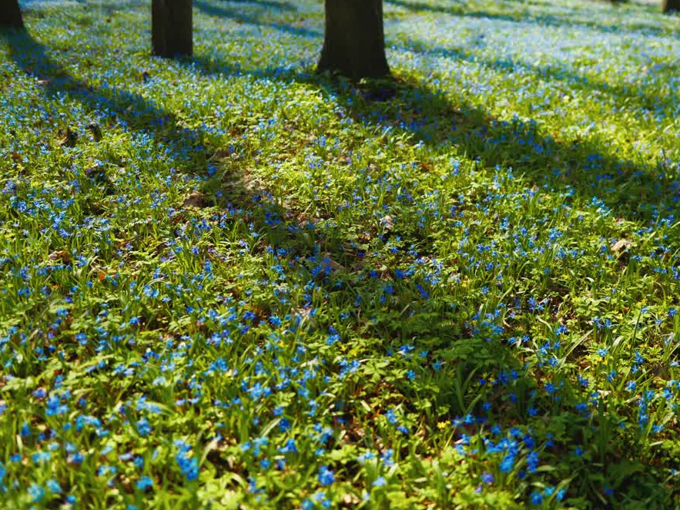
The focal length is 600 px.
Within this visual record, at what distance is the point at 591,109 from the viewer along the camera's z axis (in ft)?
23.5

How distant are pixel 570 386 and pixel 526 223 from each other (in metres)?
1.81

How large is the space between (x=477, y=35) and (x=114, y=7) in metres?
10.4

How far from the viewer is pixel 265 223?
4483 mm

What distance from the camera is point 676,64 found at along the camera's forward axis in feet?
31.6

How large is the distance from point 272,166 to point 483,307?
8.62ft

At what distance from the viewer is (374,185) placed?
5003 millimetres

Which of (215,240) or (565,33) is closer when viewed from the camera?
(215,240)

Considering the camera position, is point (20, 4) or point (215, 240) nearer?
point (215, 240)

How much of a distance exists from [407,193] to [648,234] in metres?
1.88

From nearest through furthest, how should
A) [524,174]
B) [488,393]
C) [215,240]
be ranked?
[488,393] < [215,240] < [524,174]

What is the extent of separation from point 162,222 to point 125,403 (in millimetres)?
1952

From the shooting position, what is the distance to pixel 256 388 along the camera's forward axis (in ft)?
8.98

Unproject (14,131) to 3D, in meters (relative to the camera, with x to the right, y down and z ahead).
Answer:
(-3.13, -1.19, 6.06)

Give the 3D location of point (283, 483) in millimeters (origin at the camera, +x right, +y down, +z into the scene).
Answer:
(-221, 902, 2367)

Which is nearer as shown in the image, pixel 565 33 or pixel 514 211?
pixel 514 211

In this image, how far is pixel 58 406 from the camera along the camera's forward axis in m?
2.67

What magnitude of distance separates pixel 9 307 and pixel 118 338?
71 cm

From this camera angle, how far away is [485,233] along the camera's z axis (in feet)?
14.3

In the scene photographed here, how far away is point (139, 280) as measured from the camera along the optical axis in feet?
12.3

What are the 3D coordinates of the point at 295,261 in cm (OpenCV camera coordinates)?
(-29, 5, 404)

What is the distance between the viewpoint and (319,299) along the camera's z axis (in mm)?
3575

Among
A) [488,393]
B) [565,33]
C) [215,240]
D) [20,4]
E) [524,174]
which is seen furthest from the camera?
[20,4]
